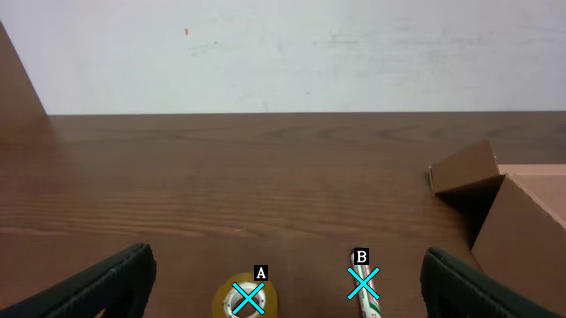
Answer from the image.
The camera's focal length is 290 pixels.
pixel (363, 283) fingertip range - 19 cm
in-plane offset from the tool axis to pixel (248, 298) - left: 3 cm and down: 15 cm
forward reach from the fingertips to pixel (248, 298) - 11 cm
